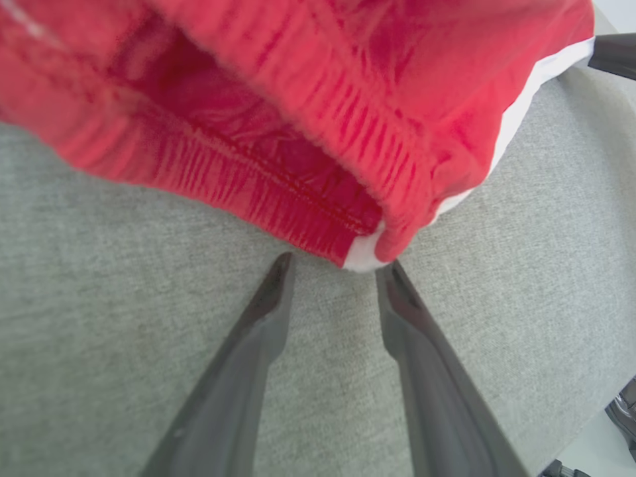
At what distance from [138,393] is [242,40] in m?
0.08

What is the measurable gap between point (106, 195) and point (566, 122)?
0.24 meters

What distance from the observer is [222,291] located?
8.7cm

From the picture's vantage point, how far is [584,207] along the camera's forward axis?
6.88 inches

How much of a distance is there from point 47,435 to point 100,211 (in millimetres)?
49

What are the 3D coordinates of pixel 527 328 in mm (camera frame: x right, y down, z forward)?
(89, 39, 134)

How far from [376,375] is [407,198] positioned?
0.06 metres

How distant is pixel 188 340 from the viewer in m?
0.08

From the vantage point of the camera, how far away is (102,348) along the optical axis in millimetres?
74

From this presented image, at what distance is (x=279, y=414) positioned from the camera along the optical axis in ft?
0.28

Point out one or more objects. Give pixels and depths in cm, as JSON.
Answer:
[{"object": "garment", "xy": [364, 255], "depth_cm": 9.1}]

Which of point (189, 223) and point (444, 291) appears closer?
point (189, 223)

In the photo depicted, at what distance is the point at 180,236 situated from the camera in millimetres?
85

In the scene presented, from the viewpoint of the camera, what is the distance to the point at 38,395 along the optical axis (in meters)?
0.07

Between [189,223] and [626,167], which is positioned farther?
[626,167]

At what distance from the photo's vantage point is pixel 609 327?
0.545ft

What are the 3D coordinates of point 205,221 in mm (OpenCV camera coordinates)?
(-30, -5, 88)

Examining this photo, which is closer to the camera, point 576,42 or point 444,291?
point 444,291
